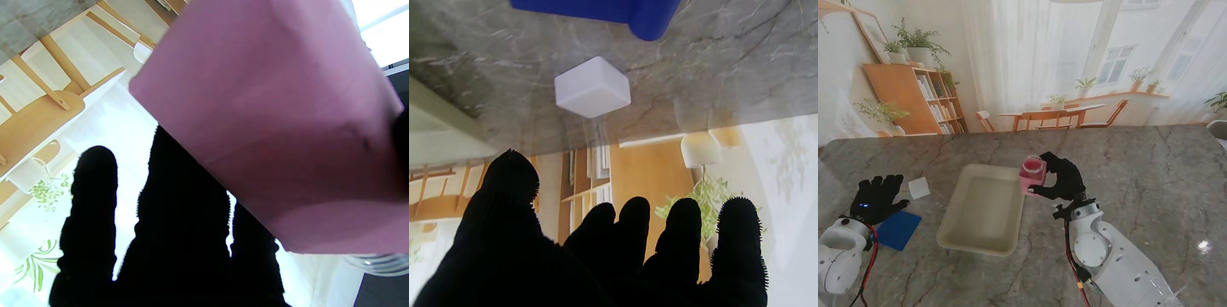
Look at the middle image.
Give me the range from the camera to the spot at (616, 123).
The camera is 39.6 centimeters from the spot at (616, 123).
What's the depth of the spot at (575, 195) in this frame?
It's roughly 49.0 centimeters from the lens.
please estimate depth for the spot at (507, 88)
The camera is 25.4 centimeters from the spot at (507, 88).
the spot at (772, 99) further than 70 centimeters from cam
No
